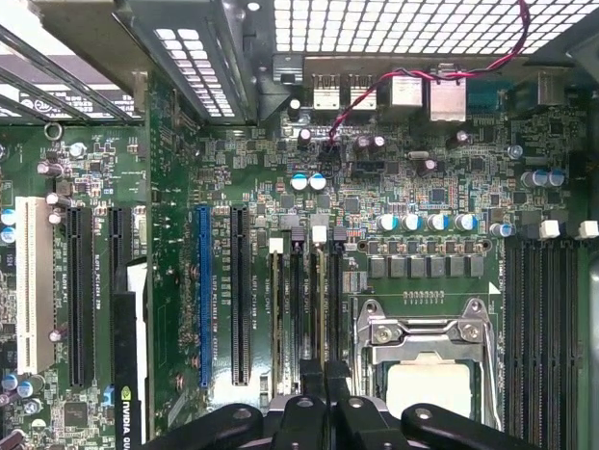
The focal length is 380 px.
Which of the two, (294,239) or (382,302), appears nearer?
(294,239)

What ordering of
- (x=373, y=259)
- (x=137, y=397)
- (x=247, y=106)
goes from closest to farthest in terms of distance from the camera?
(x=137, y=397) < (x=247, y=106) < (x=373, y=259)

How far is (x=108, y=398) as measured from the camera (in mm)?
193

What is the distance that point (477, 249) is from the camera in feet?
0.66

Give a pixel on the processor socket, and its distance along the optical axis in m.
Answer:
(429, 374), 0.193 m

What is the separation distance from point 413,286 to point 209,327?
0.11 meters

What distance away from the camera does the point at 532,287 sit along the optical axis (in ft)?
0.65

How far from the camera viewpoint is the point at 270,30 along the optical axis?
5.68 inches

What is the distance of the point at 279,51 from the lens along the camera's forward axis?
0.16 metres

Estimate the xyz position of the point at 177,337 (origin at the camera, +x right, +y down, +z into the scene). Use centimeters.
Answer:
(-4.9, 4.5, 15.1)

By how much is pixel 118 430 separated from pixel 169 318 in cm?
4.0

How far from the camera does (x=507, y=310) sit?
202 millimetres

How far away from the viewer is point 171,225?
0.479 feet

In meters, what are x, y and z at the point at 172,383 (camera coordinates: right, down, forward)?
(-0.049, 0.061, 0.145)

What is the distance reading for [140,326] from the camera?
0.420 feet

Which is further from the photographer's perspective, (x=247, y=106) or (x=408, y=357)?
(x=408, y=357)

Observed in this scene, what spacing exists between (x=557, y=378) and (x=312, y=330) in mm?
133

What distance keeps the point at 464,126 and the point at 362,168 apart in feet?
0.21
